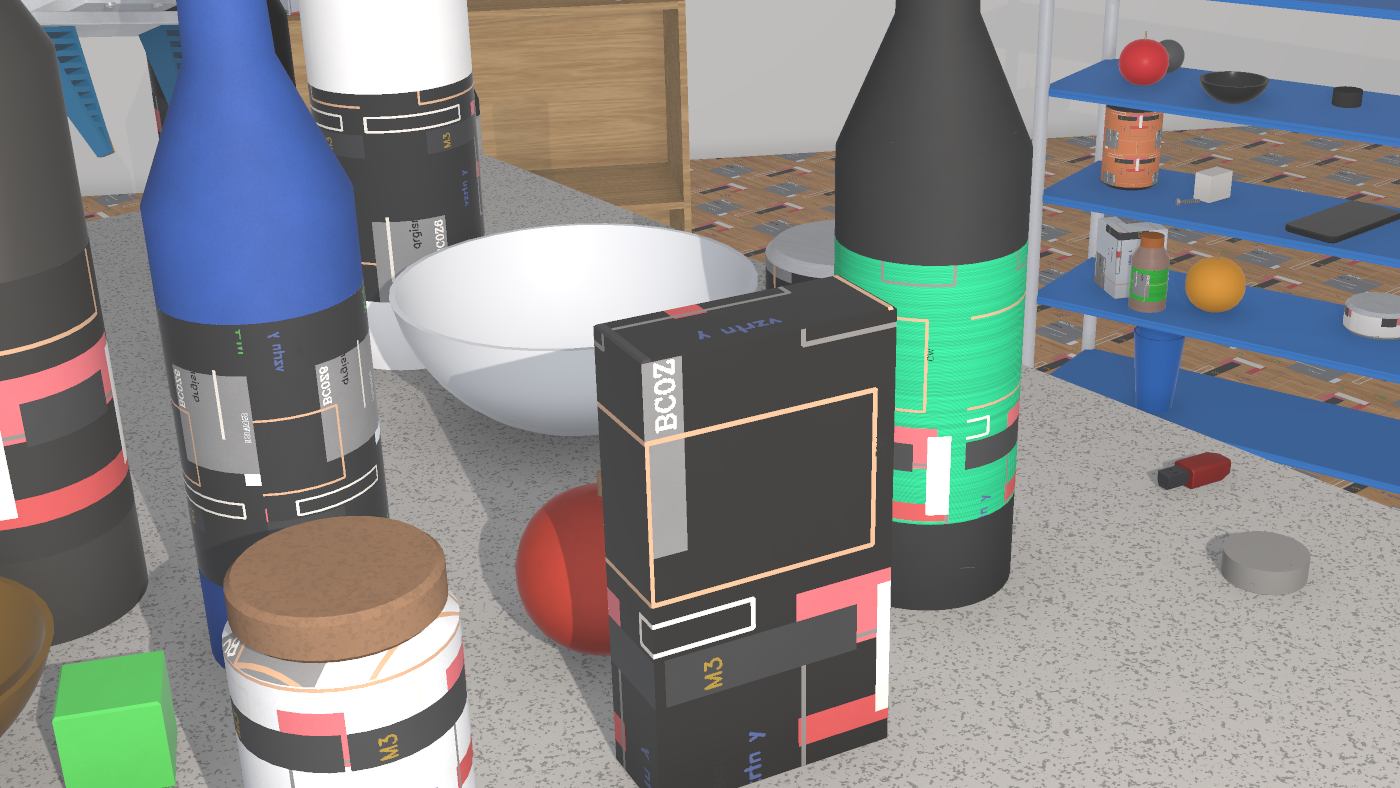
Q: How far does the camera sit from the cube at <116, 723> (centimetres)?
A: It's roughly 59.9 centimeters from the lens.
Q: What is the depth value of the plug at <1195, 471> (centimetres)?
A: Somewhere near 80.1 centimeters.
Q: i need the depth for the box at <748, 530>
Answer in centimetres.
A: It's 56.8 centimeters away.
